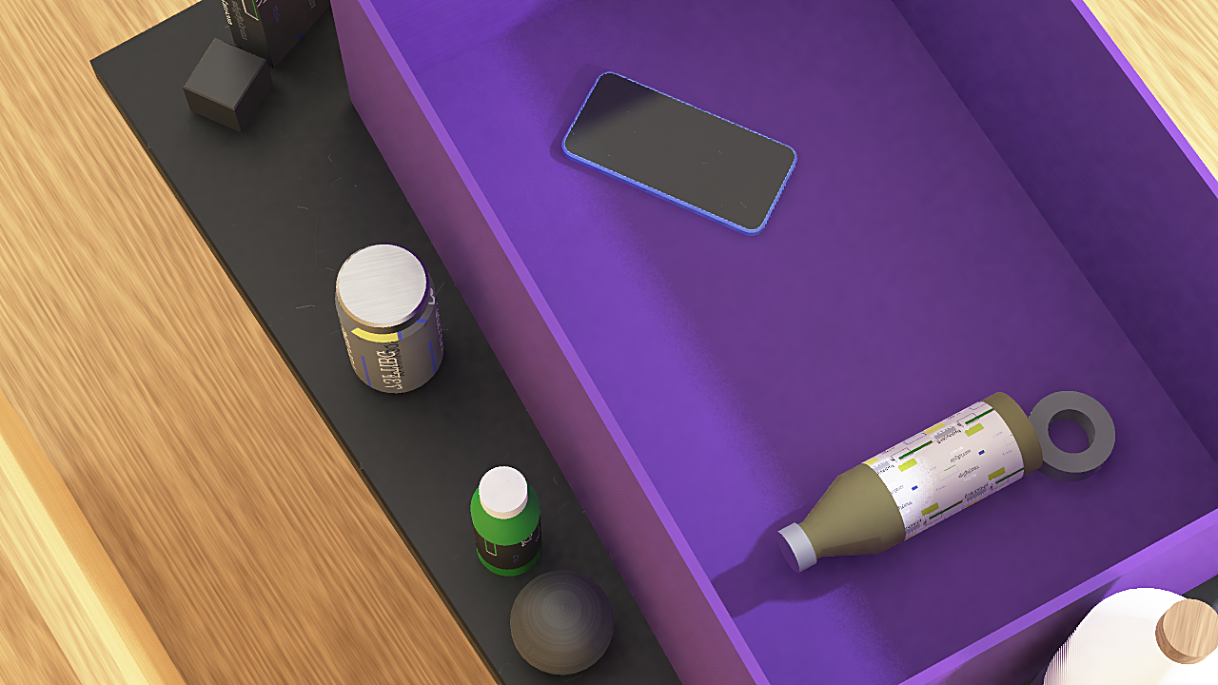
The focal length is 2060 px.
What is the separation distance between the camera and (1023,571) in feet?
4.505

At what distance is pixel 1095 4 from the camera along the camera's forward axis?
2.310 m

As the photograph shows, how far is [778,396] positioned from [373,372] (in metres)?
0.278

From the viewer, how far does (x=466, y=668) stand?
2003 mm

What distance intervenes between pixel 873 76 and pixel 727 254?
0.601 ft

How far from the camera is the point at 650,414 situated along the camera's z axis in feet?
4.640

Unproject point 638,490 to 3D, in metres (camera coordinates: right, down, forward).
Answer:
(0.017, 0.084, 1.178)

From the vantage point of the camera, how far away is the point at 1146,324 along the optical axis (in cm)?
140.5

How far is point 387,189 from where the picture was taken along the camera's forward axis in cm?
148.4

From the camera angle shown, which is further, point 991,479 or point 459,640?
point 459,640

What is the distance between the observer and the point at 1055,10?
1.320m

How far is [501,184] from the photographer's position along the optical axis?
4.866 ft

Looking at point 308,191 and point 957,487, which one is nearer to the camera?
point 957,487

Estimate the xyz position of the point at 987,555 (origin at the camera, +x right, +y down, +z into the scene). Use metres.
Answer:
(0.252, 0.142, 1.377)

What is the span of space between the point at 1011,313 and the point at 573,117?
0.345 metres

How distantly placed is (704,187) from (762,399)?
0.536 ft

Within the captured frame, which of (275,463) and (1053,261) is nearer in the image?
(1053,261)

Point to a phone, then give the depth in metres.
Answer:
(679, 153), 1.485 metres
